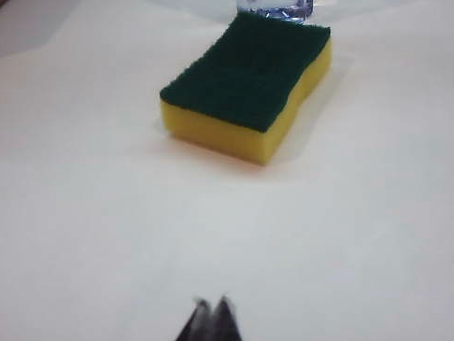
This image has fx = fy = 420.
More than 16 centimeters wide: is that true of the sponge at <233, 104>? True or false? False.
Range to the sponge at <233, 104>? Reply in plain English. Seen from the camera, the sponge at <233, 104> lies at a depth of 0.235 meters.
